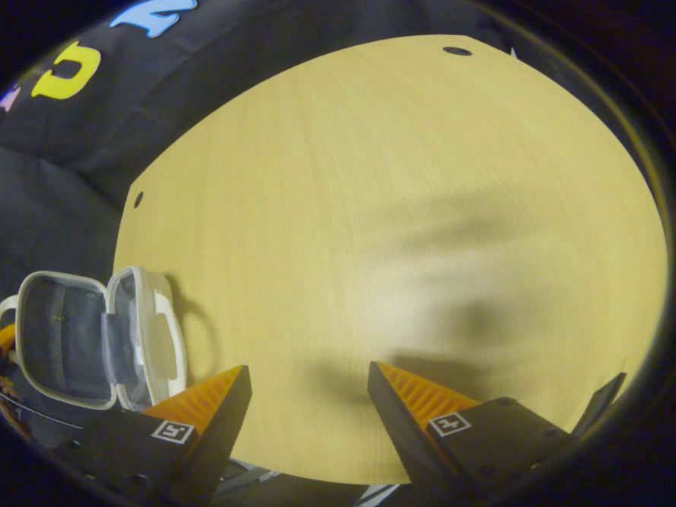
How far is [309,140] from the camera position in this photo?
1.002 ft

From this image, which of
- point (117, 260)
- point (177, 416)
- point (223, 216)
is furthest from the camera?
point (117, 260)

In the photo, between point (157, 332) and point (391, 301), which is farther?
point (157, 332)

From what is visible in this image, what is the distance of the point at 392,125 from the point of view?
0.861 feet

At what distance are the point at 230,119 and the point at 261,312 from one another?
1.528 feet

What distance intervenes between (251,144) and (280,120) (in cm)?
6.6

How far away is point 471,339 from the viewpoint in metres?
0.17

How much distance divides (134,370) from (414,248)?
0.56 m

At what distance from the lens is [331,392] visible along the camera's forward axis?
196 millimetres

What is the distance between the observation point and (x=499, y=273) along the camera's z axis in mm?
173

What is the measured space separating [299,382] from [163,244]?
1.269 ft

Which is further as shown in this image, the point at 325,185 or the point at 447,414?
the point at 325,185

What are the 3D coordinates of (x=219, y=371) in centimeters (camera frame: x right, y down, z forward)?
(-14.4, 16.6, 25.5)

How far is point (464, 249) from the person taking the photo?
192 millimetres

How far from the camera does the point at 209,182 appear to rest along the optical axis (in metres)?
0.38

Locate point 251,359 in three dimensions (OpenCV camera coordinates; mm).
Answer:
(-92, 131, 240)

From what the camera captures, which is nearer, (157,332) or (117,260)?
(157,332)

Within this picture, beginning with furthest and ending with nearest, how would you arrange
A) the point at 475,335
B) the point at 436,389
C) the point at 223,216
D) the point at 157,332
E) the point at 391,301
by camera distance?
1. the point at 223,216
2. the point at 157,332
3. the point at 391,301
4. the point at 475,335
5. the point at 436,389

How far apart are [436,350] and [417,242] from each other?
10.2 centimetres

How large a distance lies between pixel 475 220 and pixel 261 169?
0.28 m

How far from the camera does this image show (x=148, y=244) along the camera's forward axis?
43.3cm

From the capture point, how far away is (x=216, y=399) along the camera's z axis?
8.8cm

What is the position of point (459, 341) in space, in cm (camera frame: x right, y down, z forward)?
(9.9, 7.3, 17.0)
